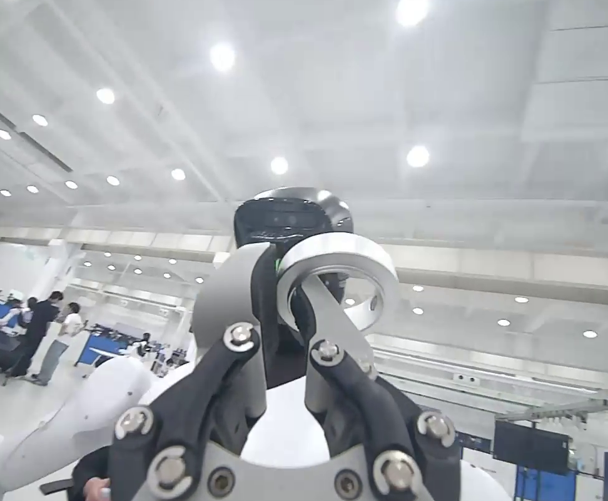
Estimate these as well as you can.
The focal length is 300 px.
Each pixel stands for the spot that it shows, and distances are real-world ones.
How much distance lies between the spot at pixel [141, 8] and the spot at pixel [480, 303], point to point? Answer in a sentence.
In the real scene, the spot at pixel [141, 8] and the spot at pixel [480, 303] are separated by 546 cm, point to point.
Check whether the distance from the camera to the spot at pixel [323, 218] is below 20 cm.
no
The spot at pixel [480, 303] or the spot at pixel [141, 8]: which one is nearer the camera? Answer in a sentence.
Between the spot at pixel [480, 303] and the spot at pixel [141, 8], the one that comes first in depth is the spot at pixel [141, 8].
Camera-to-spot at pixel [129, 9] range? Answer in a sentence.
From where the picture was taken, the spot at pixel [129, 9] is about 265 cm away.
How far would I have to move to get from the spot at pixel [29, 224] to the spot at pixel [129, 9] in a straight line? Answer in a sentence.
The distance of the spot at pixel [29, 224] from the spot at pixel [129, 9] is about 615 cm.
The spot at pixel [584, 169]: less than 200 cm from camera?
no
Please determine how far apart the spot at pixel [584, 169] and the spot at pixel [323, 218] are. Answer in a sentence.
The direct distance between the spot at pixel [584, 169] and the spot at pixel [323, 218] works out to 384 cm.
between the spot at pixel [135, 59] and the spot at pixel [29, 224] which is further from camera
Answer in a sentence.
Given the spot at pixel [135, 59] and the spot at pixel [29, 224], the farther one from the lens is the spot at pixel [29, 224].
